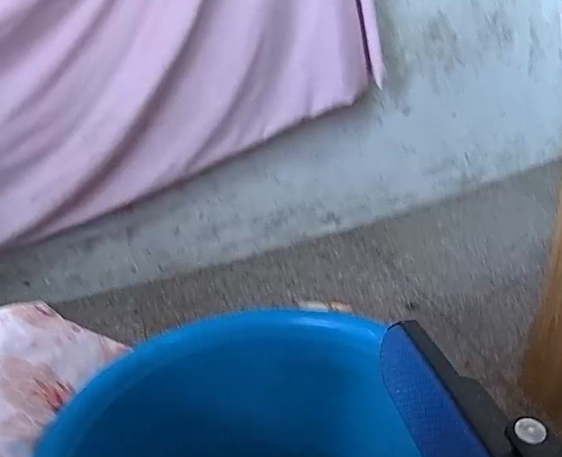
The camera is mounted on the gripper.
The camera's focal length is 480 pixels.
What is the distance between the camera and the surface at 21,385 (inches)? Number only. Answer: 11.1
What distance separates the surface at 258,47 from the surface at 271,80 (inches)? Number only. Answer: 3.4
The surface at 450,100 — depth (inches)? Number only. Answer: 51.3
At what distance from the camera does the surface at 427,52 appear (inches)? Number only. Answer: 47.9
Of the two, the surface at 258,47 and the surface at 275,316, which one is farther back? Answer: surface at 258,47
What depth does the camera see the surface at 173,432 at (inches)? Number only. Answer: 13.7
